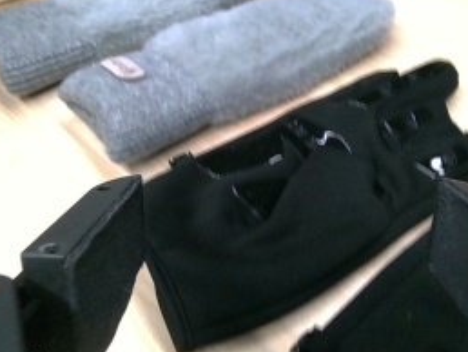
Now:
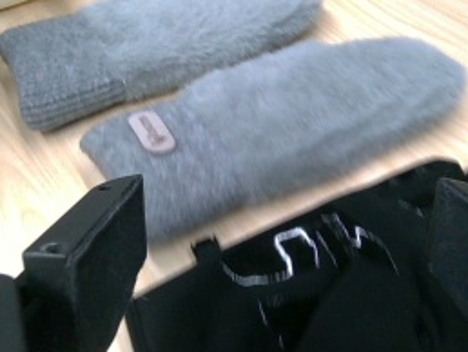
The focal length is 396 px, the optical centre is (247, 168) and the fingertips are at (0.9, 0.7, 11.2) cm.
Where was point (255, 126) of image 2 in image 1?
[215, 55]
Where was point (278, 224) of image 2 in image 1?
[243, 135]
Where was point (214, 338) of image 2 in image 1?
[196, 213]
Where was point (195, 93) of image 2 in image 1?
[158, 41]
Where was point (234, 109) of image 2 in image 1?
[195, 45]
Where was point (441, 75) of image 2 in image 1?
[372, 4]
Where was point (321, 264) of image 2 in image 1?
[287, 155]
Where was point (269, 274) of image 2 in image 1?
[241, 168]
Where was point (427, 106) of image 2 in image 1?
[362, 28]
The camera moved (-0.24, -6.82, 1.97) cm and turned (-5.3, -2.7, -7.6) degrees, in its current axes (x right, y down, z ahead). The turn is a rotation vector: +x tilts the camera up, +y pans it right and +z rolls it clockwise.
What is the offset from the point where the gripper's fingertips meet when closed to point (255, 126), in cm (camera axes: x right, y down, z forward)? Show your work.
Same point in image 1: (215, 55)
Lens distortion: small
Corrected for the turn = (215, 55) rotated by (5.3, 2.7, 7.6) degrees = (251, 12)
Shift in y = 12 - 126 = -114 px
Pixels from centre = 12 - 168 = -156 px
Depth = (focal length * move down - pixels from centre * move ahead) / shift = (396 * (-6.82) - (-156) * 1.97) / (-114) = (-2700.72 - (-307.32)) / (-114) = -2393.4 / (-114) = 21.0 cm
Right of the camera = (x - centre x) * depth / focal length = (255 - 247) * 21.0 / 396 = 0.4 cm
Down from the camera = (y - centre y) * depth / focal length = (126 - 168) * 21.0 / 396 = -2.2 cm
From the fingertips = (right, down, depth) - fingertips = (0.4, -2.2, 21.0) - (0.9, 0.7, 11.2) = (-0.5, -2.9, 9.8) cm
If I closed now, would that point be between the fingertips? no
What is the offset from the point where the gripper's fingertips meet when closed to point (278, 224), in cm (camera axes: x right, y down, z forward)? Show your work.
Same point in image 1: (243, 135)
Lens distortion: small
Corrected for the turn = (243, 135) rotated by (5.3, 2.7, 7.6) degrees = (269, 99)
Shift in y = 99 - 224 = -125 px
Pixels from centre = 99 - 168 = -69 px
Depth = (focal length * move down - pixels from centre * move ahead) / shift = (396 * (-6.82) - (-69) * 1.97) / (-125) = (-2700.72 - (-135.93)) / (-125) = -2564.79 / (-125) = 20.5 cm
Right of the camera = (x - centre x) * depth / focal length = (278 - 247) * 20.5 / 396 = 1.6 cm
Down from the camera = (y - centre y) * depth / focal length = (224 - 168) * 20.5 / 396 = 2.9 cm
From the fingertips = (right, down, depth) - fingertips = (1.6, 2.9, 20.5) - (0.9, 0.7, 11.2) = (0.7, 2.2, 9.3) cm
If I closed now, would that point be between the fingertips? no
